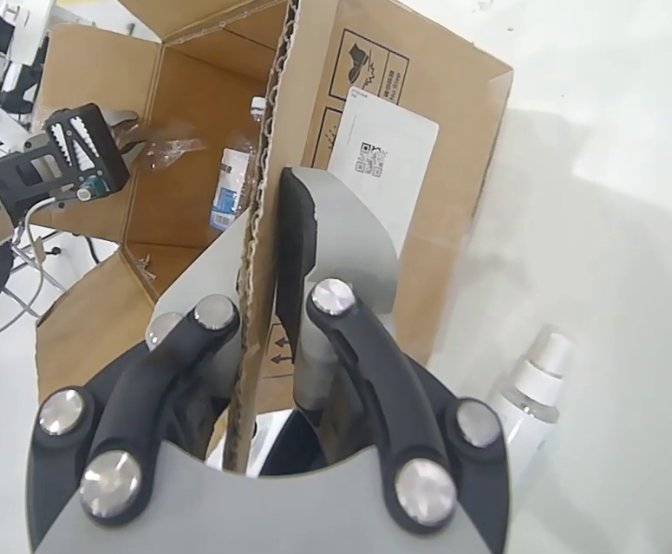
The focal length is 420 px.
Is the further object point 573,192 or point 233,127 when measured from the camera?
point 233,127

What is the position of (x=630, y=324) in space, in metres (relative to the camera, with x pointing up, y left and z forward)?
(-0.030, -0.187, 0.290)

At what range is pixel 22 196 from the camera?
0.936 feet

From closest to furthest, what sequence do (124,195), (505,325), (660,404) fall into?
(660,404) < (505,325) < (124,195)

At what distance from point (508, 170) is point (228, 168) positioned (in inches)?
11.43

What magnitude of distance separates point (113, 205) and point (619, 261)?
17.52 inches

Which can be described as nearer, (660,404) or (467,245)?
(660,404)

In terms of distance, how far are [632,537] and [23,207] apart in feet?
1.58

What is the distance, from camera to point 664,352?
278 millimetres

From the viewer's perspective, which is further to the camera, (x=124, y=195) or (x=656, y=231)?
(x=124, y=195)

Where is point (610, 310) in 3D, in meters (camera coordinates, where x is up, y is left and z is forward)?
(-0.022, -0.178, 0.297)

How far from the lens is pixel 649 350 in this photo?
28.3 centimetres

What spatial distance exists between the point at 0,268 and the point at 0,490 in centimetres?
169.5

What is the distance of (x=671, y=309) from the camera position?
10.90 inches

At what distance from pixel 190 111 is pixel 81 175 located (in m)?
0.18

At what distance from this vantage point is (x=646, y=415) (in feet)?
0.93

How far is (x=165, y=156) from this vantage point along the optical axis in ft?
1.37

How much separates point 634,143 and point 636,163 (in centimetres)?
1.4

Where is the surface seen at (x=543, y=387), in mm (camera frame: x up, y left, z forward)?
(-71, -130, 294)

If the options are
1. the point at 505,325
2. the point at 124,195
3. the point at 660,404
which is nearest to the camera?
the point at 660,404

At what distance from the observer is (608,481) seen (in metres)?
0.29

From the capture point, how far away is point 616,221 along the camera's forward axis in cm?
29.5

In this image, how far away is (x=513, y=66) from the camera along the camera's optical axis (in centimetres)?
33.7
